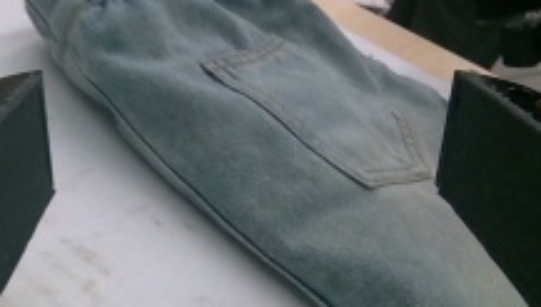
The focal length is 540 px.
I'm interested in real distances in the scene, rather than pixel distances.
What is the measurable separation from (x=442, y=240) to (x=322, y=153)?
0.201 ft

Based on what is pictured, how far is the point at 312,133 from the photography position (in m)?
0.255

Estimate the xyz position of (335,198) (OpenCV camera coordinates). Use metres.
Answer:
(0.026, 0.018, 0.235)

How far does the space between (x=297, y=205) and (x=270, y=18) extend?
0.154 m

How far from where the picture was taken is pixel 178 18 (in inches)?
10.60

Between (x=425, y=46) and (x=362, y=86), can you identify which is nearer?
(x=362, y=86)

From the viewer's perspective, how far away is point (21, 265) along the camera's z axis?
19.0 centimetres

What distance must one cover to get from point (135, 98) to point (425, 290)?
0.462 feet

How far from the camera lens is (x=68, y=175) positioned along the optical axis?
229 mm

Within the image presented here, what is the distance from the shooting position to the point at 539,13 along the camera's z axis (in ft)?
1.052

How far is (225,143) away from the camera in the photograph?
0.766 feet

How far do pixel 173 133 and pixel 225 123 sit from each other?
0.023 m

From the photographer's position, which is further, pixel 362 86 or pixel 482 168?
pixel 362 86

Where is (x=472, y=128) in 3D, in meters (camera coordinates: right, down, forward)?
(0.035, -0.005, 0.101)

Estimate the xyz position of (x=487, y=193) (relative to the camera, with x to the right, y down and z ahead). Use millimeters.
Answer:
(36, 6, 98)

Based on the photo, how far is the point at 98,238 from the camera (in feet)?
0.689

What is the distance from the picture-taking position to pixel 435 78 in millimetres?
448

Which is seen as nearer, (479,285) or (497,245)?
(497,245)

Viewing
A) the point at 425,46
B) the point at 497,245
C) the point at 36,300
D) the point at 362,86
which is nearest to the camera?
the point at 497,245

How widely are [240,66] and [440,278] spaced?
5.13 inches

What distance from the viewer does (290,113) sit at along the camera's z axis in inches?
10.06

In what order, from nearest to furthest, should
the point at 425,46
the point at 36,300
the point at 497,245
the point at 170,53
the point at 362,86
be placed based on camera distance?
the point at 497,245, the point at 36,300, the point at 170,53, the point at 362,86, the point at 425,46

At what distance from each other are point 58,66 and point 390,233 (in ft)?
0.625
